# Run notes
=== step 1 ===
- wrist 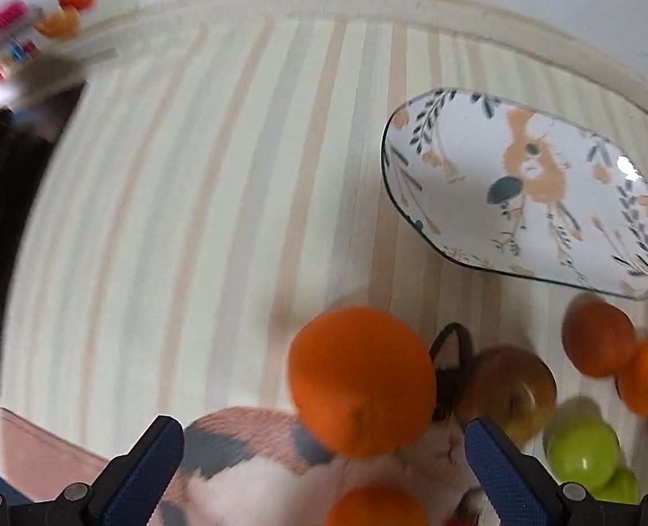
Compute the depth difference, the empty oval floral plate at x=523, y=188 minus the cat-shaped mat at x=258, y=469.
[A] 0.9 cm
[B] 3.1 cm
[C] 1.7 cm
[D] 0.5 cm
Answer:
[B]
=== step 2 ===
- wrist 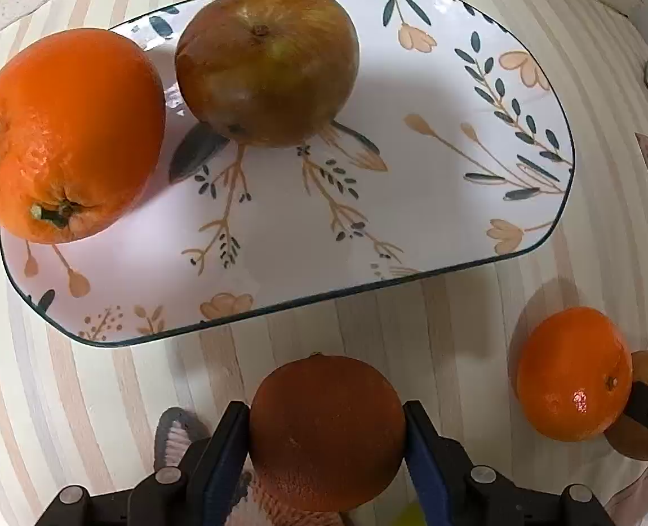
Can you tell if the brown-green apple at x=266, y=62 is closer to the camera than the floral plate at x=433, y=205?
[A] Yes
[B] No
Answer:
[A]
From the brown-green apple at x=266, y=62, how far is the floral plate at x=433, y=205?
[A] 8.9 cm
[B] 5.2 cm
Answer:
[A]
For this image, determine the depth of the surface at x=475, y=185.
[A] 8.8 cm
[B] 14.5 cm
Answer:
[B]
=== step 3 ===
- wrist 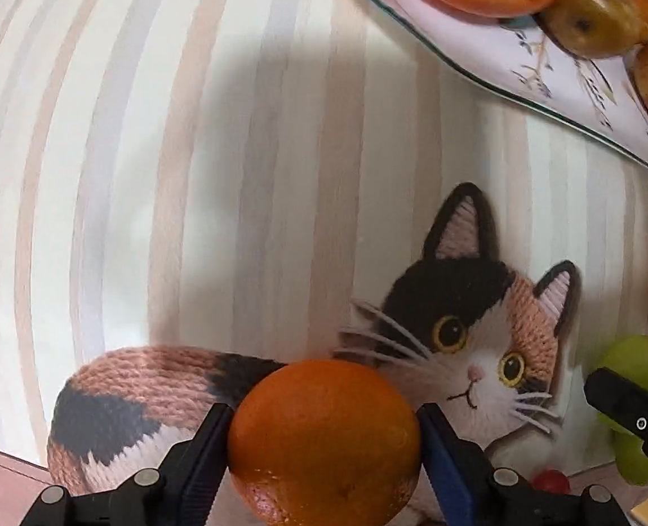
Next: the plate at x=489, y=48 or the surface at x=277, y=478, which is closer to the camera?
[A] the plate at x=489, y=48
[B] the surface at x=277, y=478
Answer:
[B]
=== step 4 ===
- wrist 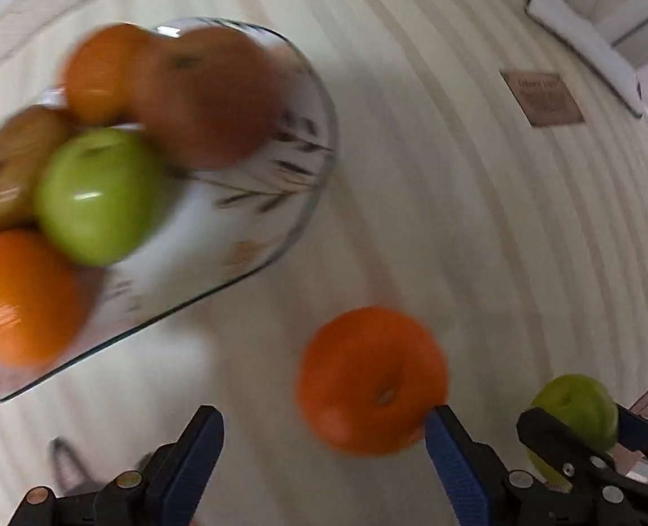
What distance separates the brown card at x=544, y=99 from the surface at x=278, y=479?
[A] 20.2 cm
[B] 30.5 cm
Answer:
[B]
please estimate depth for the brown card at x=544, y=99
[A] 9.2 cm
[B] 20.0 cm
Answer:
[B]
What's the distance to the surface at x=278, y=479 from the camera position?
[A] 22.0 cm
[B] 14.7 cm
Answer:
[B]
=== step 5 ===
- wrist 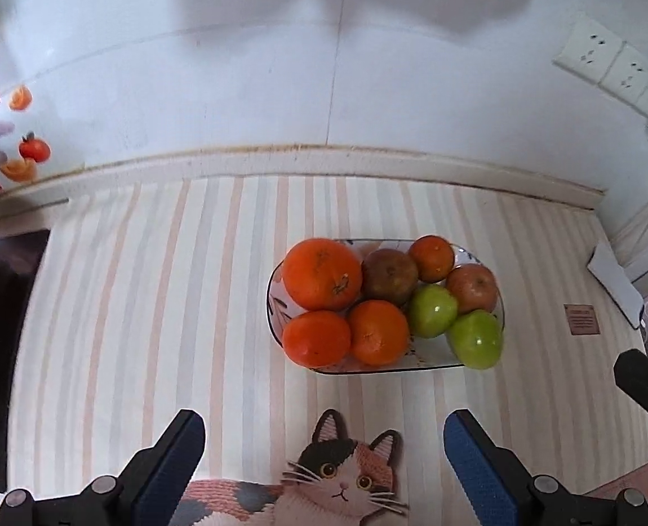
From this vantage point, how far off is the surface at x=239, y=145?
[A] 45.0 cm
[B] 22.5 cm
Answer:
[A]
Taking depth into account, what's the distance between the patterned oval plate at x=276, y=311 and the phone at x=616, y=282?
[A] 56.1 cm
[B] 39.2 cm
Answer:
[A]
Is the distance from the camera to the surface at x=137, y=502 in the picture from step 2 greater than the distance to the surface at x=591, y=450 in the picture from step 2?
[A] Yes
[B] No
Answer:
[B]
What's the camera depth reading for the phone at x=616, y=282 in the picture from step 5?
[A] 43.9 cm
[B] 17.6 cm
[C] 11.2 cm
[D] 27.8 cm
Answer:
[A]
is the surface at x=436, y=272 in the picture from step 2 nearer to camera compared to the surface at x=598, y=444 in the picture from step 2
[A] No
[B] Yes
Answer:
[B]
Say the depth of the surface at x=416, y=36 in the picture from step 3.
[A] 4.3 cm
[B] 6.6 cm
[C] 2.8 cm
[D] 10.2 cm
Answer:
[D]
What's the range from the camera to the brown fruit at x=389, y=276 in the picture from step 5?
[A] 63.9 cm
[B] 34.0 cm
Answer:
[B]
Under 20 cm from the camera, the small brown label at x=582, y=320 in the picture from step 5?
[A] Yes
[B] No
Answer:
[B]
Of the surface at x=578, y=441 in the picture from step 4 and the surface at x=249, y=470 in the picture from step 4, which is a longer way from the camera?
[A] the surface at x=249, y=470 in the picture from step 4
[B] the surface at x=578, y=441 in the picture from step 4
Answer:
[A]
